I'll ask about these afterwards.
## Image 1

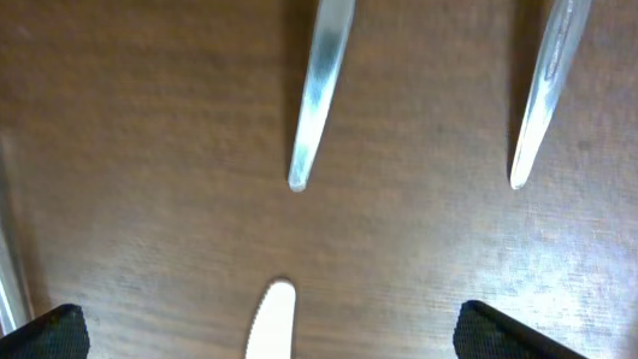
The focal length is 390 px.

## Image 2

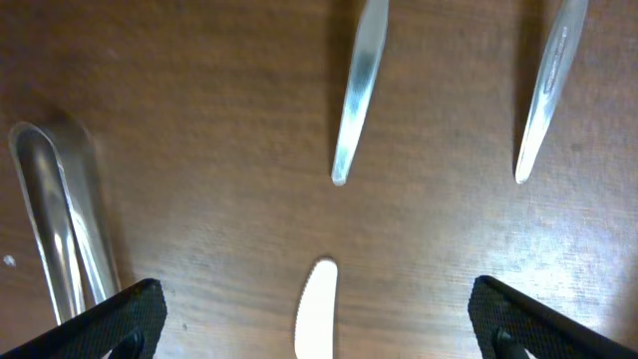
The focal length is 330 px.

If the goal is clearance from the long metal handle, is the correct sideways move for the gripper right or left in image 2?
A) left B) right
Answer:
A)
